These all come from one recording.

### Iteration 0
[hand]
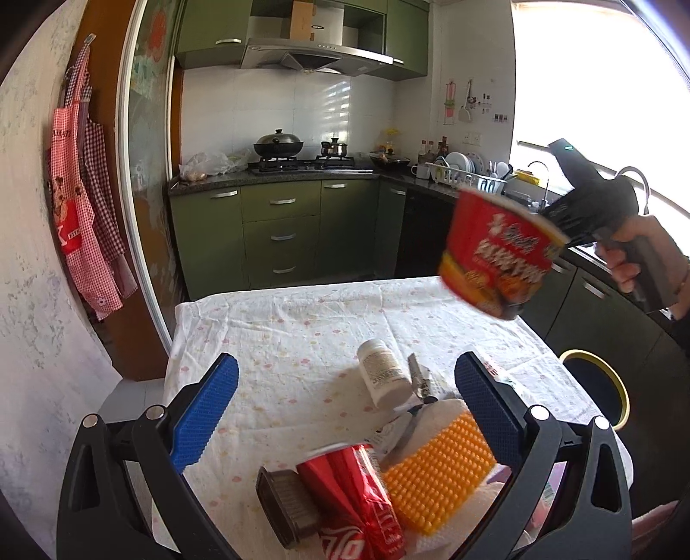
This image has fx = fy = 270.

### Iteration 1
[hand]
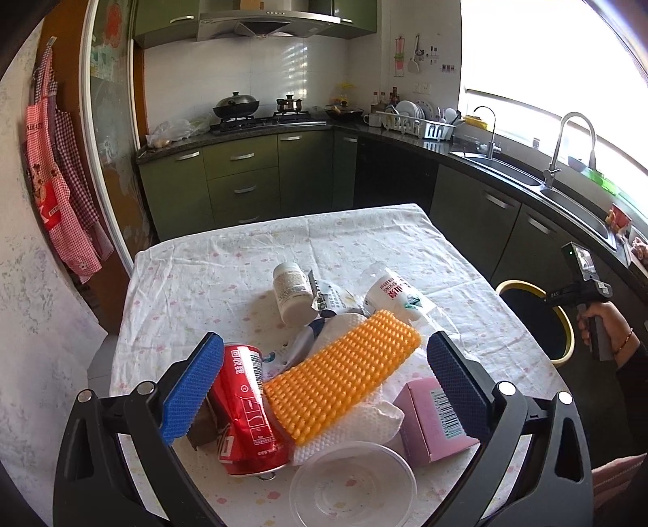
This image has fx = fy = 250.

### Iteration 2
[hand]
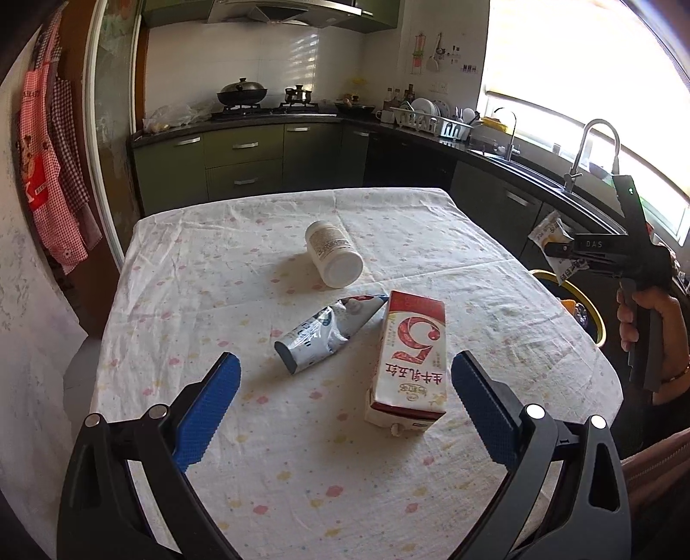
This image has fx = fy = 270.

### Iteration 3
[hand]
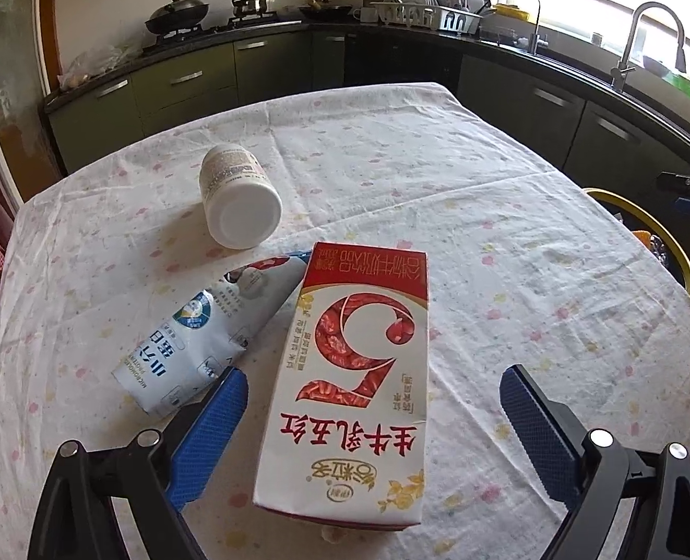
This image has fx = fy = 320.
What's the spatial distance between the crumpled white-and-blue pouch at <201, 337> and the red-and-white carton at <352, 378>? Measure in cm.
~7.2 centimeters
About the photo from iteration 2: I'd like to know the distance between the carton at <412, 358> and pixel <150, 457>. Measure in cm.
~17.2 centimeters
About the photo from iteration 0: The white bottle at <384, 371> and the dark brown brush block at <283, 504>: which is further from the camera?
The white bottle
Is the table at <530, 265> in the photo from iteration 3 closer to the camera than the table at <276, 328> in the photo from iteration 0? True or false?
True
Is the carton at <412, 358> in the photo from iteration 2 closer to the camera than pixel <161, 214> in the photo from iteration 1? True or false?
True
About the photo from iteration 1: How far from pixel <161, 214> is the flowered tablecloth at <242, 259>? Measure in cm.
~124.8 centimeters
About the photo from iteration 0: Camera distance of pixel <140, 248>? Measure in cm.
~71.3 centimeters
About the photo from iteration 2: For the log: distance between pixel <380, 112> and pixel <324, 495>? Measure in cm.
~189.2 centimeters
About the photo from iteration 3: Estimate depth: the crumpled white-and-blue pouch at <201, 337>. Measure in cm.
~13.1 centimeters
